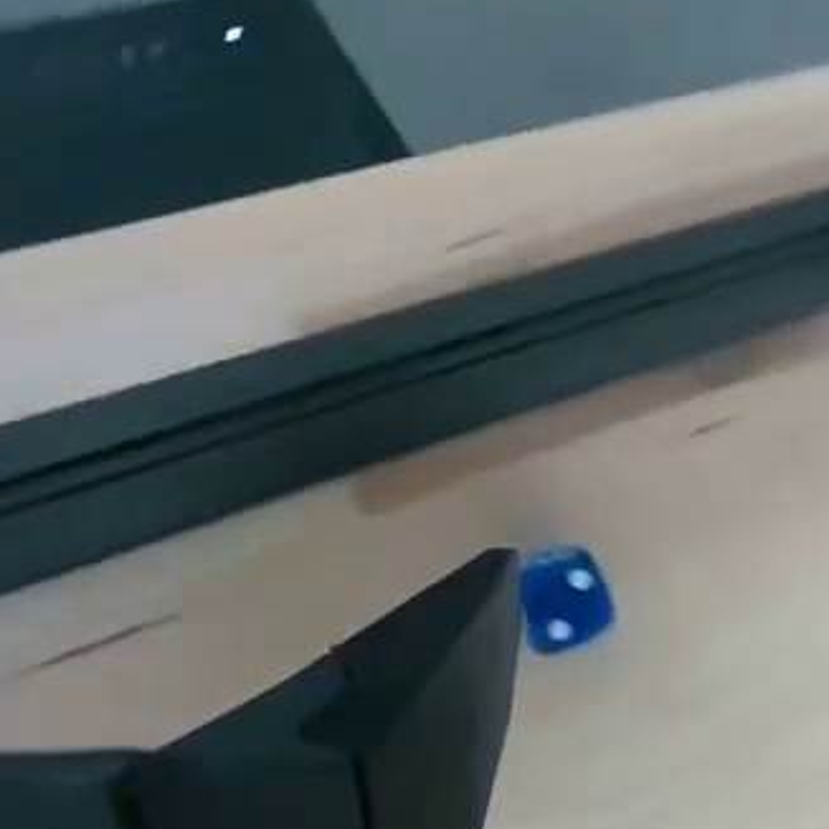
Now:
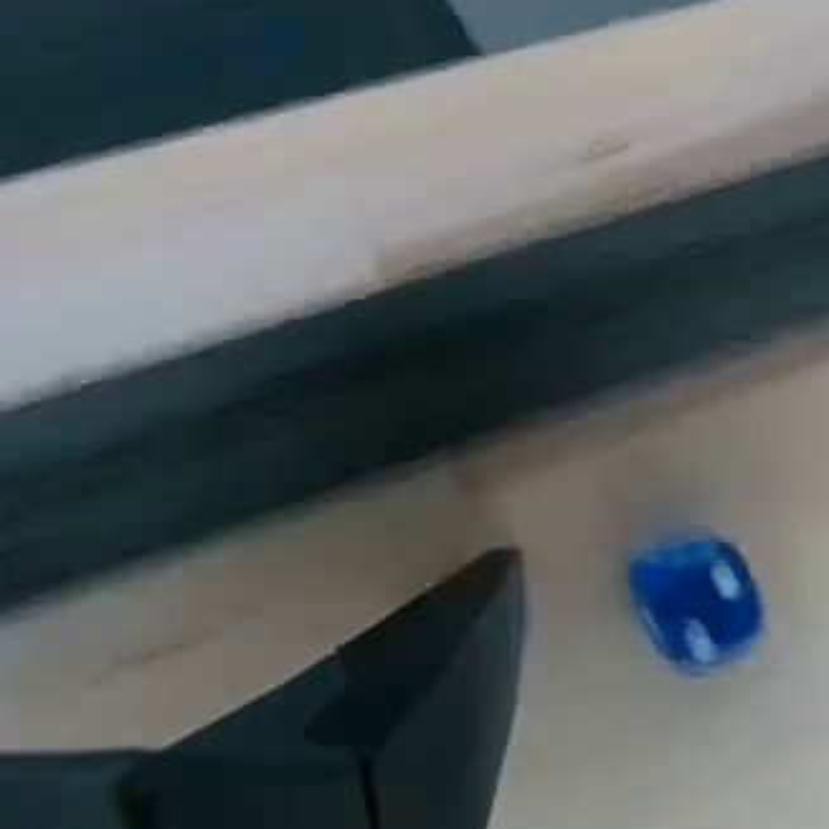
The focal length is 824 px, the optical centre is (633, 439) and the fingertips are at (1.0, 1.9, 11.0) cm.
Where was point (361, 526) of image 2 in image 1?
[272, 535]
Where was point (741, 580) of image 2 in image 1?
[593, 579]
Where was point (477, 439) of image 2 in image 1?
[372, 464]
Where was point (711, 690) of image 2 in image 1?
[568, 673]
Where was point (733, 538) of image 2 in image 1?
[586, 545]
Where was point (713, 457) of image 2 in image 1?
[575, 478]
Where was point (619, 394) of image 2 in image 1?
[495, 426]
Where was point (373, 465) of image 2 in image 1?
[284, 485]
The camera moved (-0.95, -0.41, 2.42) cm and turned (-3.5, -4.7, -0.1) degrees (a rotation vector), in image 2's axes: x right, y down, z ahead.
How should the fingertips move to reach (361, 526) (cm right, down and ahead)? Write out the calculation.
Match in image 1: (272, 535)
Lens distortion: small
Without the rotation = (272, 535) rotated by (3.5, 4.7, 0.1) degrees = (351, 481)
Parallax in y = 481 - 526 = -45 px
Pixels from centre = 481 - 439 = 42 px
Depth = (focal length · move down - pixels from centre · move ahead) / parallax = (824 · (-0.41) - 42 · 2.42) / (-45) = (-337.84 - 101.64) / (-45) = -439.48 / (-45) = 9.8 cm
Right of the camera = (x - centre x) · depth / focal length = (361 - 633) · 9.8 / 824 = -3.2 cm
Down from the camera = (y - centre y) · depth / focal length = (526 - 439) · 9.8 / 824 = 1.0 cm
From the fingertips = (right, down, depth) - fingertips = (-3.2, 1.0, 9.8) - (1.0, 1.9, 11.0) = (-4.2, -0.9, -1.2) cm
Between the fingers? maybe
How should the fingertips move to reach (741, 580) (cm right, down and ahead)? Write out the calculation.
Match in image 1: (593, 579)
Lens distortion: small
Without the rotation = (593, 579) rotated by (3.5, 4.7, 0.1) degrees = (661, 528)
Parallax in x = 661 - 741 = -80 px
Pixels from centre = 661 - 633 = 28 px
Depth = (focal length · move right - pixels from centre · move ahead) / parallax = (824 · (-0.95) - 28 · 2.42) / (-80) = (-782.8 - 67.76) / (-80) = -850.56 / (-80) = 10.6 cm
Right of the camera = (x - centre x) · depth / focal length = (741 - 633) · 10.6 / 824 = 1.4 cm
Down from the camera = (y - centre y) · depth / focal length = (580 - 439) · 10.6 / 824 = 1.8 cm
From the fingertips = (right, down, depth) - fingertips = (1.4, 1.8, 10.6) - (1.0, 1.9, 11.0) = (0.4, -0.1, -0.4) cm
Between the fingers? yes
